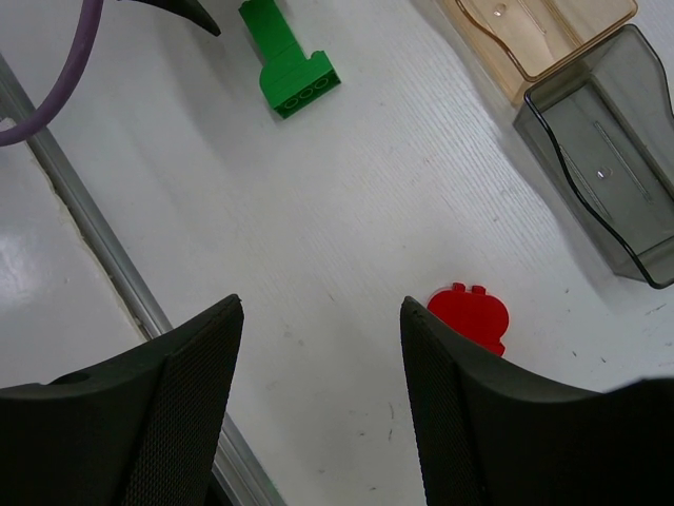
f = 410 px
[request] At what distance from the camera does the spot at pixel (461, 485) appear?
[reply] About 3.1 inches from the camera.
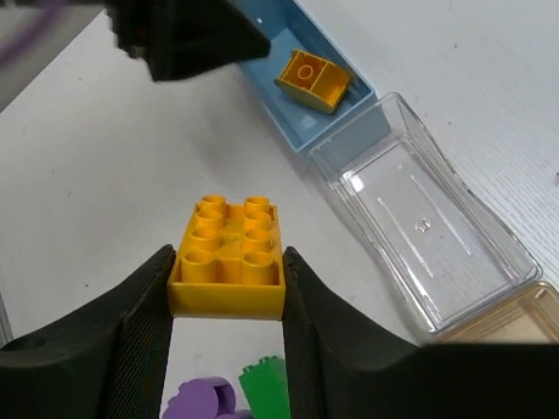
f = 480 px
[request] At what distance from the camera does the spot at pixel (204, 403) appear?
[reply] About 15.2 inches from the camera.
